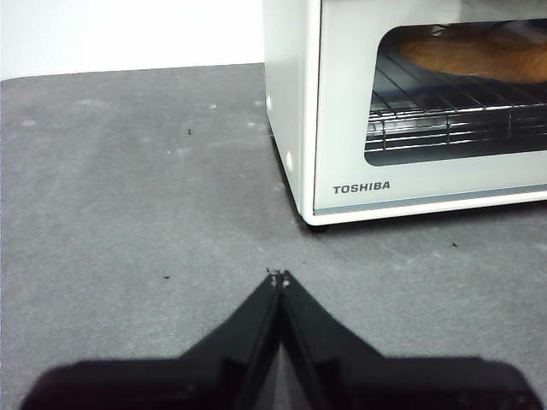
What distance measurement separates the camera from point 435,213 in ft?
1.07

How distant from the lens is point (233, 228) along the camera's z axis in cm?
31.6

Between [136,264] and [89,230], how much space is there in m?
0.06

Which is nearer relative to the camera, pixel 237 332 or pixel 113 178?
pixel 237 332

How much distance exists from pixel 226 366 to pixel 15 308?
0.851ft

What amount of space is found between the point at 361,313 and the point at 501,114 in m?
0.16

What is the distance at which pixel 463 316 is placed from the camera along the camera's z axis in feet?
0.80

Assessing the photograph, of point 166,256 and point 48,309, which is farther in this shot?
point 166,256

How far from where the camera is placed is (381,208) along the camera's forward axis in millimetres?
278

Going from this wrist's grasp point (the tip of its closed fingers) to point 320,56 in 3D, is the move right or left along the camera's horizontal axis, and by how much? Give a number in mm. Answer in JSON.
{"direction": "right", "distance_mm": 22}

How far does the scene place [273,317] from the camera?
101mm

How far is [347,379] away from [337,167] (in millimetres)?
213

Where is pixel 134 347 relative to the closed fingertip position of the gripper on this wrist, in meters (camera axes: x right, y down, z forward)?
(-0.087, 0.054, 0.108)

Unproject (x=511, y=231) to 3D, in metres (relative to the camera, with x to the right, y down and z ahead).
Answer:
(0.182, 0.021, 0.307)

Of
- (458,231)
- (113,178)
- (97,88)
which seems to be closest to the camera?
(458,231)

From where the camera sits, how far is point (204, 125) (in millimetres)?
475

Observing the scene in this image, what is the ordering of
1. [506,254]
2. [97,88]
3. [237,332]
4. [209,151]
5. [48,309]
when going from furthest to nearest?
[97,88] → [209,151] → [506,254] → [48,309] → [237,332]

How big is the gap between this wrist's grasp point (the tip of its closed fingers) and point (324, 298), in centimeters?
14.1

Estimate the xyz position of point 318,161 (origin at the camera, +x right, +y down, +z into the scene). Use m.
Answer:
(0.025, -0.029, 0.254)

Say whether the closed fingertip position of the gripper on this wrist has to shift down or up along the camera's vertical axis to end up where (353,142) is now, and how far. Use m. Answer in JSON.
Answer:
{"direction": "up", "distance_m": 0.070}

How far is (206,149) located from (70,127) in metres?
0.18

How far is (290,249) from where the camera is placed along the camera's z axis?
29.5 centimetres

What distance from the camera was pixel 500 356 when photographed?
0.726 ft

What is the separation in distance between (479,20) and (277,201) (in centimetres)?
19.9

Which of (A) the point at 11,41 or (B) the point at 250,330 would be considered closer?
(B) the point at 250,330

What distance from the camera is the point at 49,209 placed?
340mm

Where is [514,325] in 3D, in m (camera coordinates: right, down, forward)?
(0.143, 0.073, 0.238)
